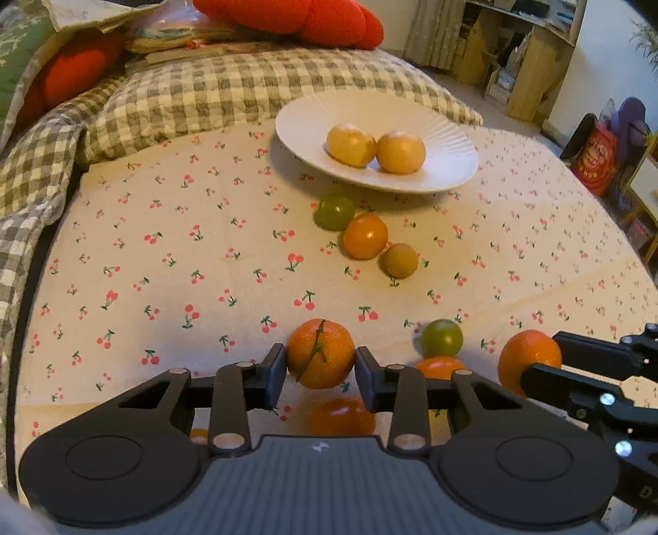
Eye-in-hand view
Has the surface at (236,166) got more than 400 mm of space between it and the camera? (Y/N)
N
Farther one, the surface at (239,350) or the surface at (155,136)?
the surface at (155,136)
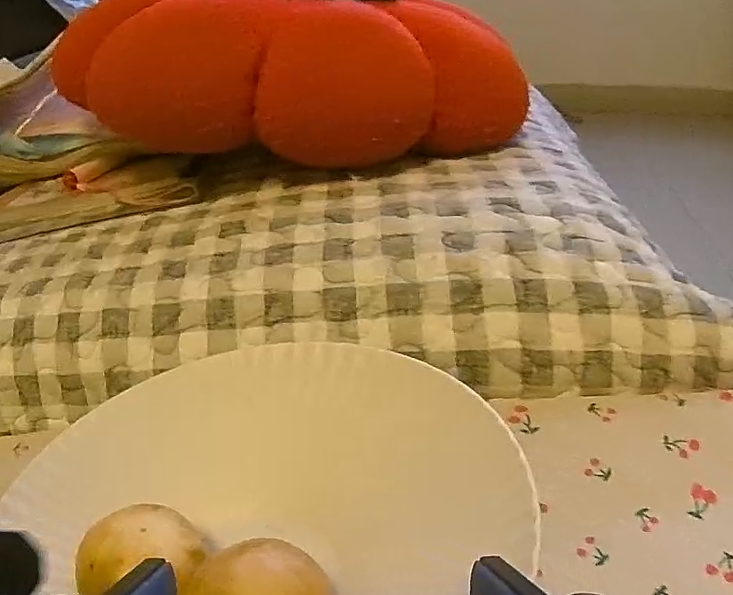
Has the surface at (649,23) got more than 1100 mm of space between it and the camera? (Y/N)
Y
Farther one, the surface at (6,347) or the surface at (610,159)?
the surface at (610,159)
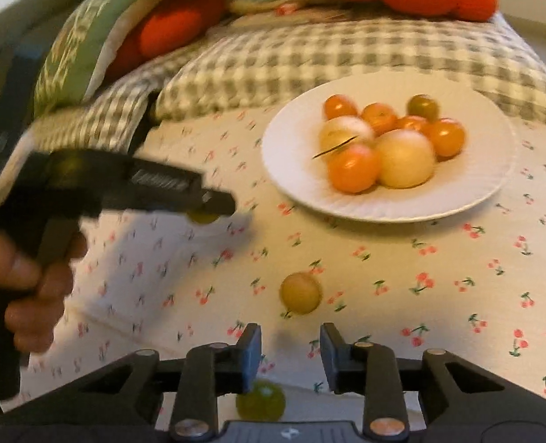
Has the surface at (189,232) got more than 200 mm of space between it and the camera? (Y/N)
Y
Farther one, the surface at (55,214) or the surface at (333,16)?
the surface at (333,16)
